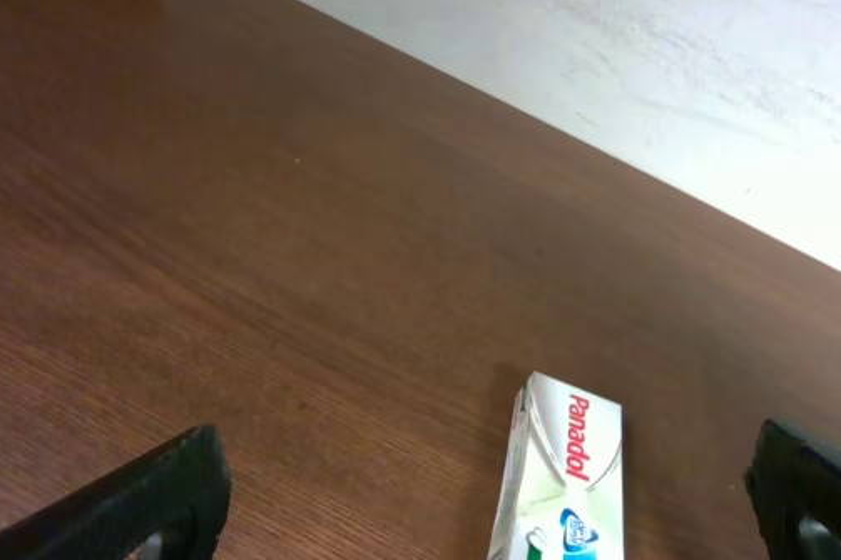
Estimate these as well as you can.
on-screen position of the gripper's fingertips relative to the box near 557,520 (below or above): above
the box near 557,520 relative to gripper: 0.026 m right; 0.122 m down; 0.082 m forward
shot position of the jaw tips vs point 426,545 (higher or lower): higher
